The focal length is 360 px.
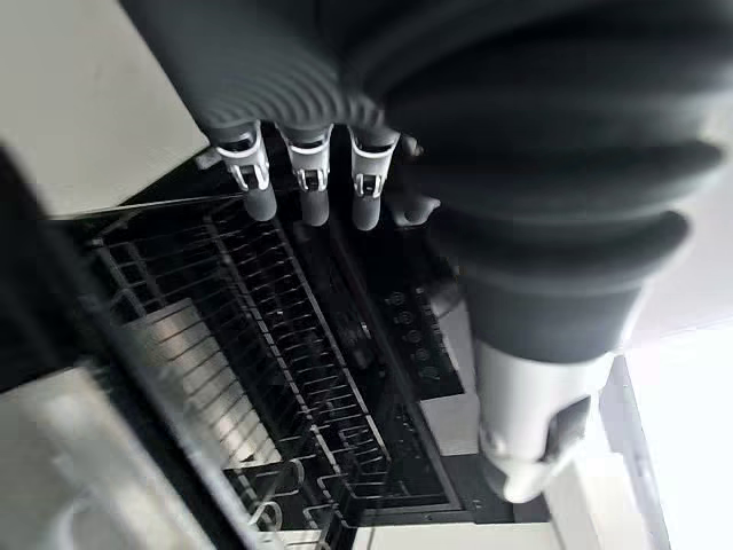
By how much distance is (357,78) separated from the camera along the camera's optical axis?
0.061 meters

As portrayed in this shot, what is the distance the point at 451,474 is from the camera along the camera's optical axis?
0.455m

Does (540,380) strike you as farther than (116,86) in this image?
No

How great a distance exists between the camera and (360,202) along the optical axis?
18.0 cm

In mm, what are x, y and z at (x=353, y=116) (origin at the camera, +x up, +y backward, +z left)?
(41, -81, 4)

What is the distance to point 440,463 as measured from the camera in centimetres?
45.3

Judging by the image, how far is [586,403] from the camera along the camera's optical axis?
69mm

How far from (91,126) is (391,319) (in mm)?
433

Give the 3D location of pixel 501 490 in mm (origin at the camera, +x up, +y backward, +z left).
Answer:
(-51, -94, -34)

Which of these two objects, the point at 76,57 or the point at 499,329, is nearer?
the point at 499,329

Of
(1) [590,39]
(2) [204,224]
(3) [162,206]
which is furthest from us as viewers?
(2) [204,224]

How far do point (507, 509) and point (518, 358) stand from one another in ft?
1.563

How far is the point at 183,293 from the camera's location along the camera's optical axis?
489mm

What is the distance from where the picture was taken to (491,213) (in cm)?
5.6

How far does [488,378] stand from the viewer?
0.074 meters

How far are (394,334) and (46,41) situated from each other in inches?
21.04

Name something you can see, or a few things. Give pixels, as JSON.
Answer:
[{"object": "dark wire rack", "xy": [288, 379]}]

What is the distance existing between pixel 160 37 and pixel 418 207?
0.114m
